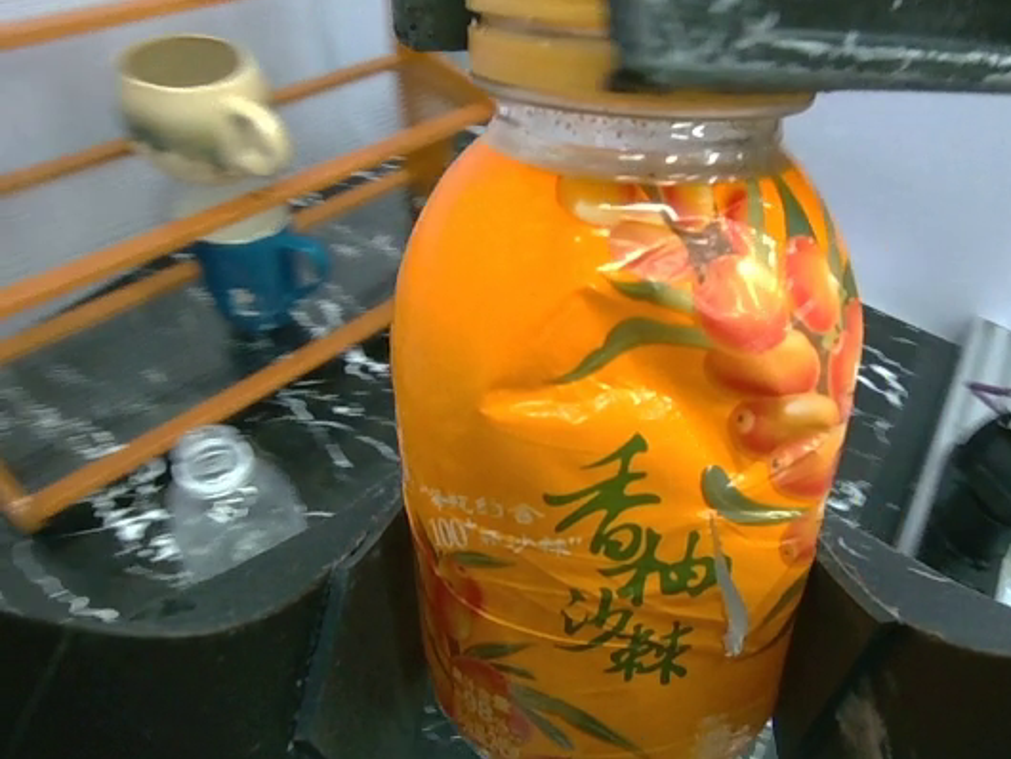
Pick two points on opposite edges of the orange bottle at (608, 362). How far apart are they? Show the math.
Actual span ≈ 5.6 cm
Edge pixels: (396, 320), (849, 410)
Span in the image = √((849 - 396)² + (410 - 320)²) = 462 px
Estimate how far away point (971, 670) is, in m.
0.059
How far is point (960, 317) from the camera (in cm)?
84.8
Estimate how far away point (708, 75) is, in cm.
6.2
